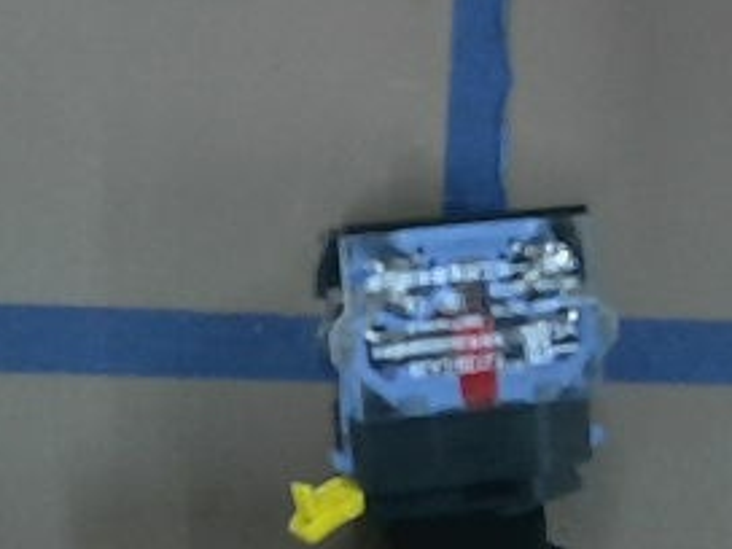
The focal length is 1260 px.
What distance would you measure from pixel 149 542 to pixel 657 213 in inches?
3.63

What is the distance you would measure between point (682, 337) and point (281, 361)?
0.204 ft

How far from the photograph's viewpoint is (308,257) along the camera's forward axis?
188 mm

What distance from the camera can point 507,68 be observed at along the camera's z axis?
0.626 ft

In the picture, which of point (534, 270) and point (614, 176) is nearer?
point (534, 270)

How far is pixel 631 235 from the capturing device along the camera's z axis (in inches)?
7.66

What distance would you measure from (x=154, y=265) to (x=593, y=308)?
64 mm

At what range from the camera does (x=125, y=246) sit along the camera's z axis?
0.184m

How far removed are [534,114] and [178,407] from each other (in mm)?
69

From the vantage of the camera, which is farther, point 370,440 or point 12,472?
point 12,472

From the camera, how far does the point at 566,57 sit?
0.192 metres

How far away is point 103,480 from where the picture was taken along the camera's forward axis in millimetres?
185

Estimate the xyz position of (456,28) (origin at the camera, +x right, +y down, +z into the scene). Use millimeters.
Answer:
(13, -36, 189)

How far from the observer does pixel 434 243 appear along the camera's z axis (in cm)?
16.4

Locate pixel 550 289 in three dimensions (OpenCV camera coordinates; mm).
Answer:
(24, 2, 163)

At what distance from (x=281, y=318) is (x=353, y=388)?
0.028 metres

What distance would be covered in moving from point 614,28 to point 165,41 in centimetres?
6.7

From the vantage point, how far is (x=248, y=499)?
188 millimetres

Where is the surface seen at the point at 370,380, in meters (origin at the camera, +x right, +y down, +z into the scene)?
(0.000, 0.014, 0.162)

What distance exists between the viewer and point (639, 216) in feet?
0.639

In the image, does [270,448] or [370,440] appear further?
[270,448]
